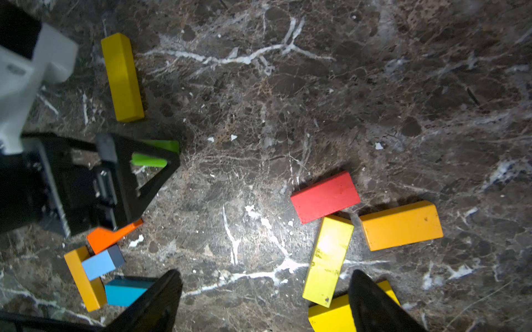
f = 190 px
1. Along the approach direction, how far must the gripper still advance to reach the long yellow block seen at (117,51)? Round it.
0.19 m
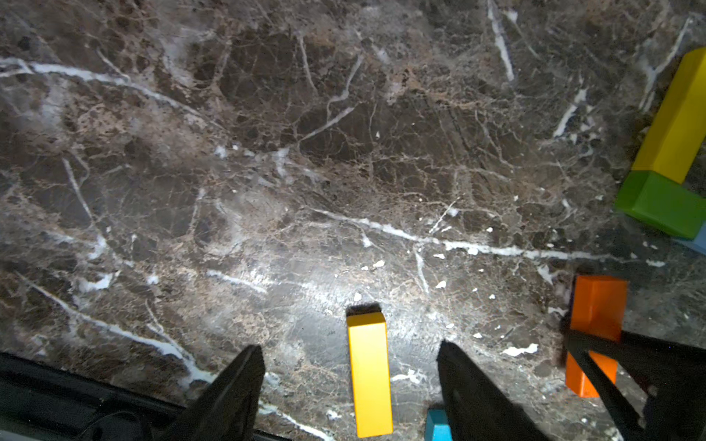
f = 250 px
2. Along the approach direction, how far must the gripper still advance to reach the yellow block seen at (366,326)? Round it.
0.07 m
